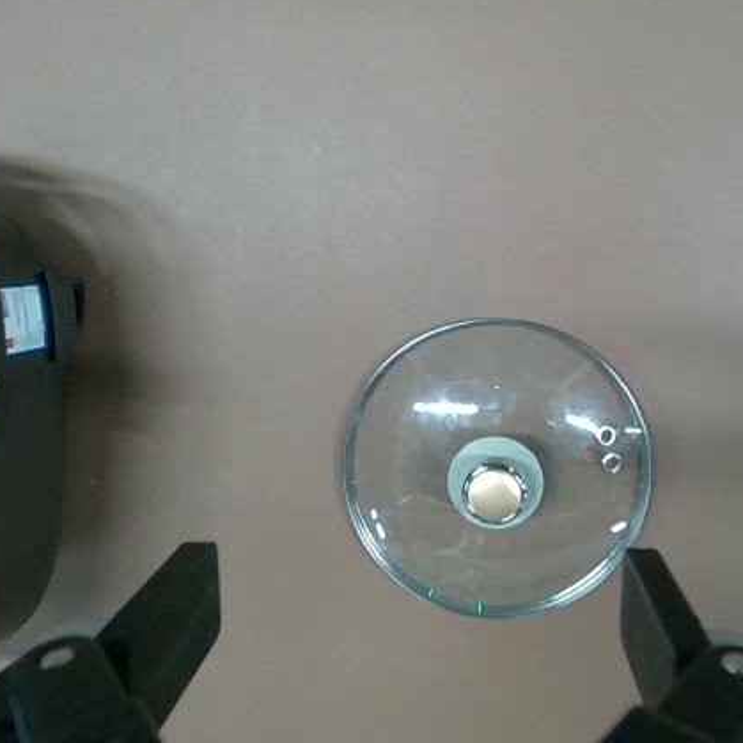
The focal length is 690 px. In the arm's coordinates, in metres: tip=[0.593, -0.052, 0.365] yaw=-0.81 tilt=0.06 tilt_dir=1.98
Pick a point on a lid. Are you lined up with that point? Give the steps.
Lid: pixel (495, 467)
Going straight down, the gripper lands at: (481, 372)
Error right in the image ~ 0.011 m
Error up in the image ~ -0.061 m
Image right, in the arm's axes = (cos(yaw), sin(yaw)) = (cos(-0.81), sin(-0.81)) = (0.689, -0.724)
Image up, in the arm's axes = (-sin(yaw), cos(yaw)) = (0.724, 0.689)
Move = error right * image right + error up * image up = 0.011 * (0.689, -0.724) + (-0.061) * (0.724, 0.689) = (-0.037, -0.050) m
Target = tip + move = (0.593, -0.052) + (-0.037, -0.050) = (0.556, -0.102) m
Length of the move = sqrt((-0.037)**2 + (-0.050)**2) = 0.062 m
Lined up (within 0.02 m)? 0.062 >= 0.02, so no
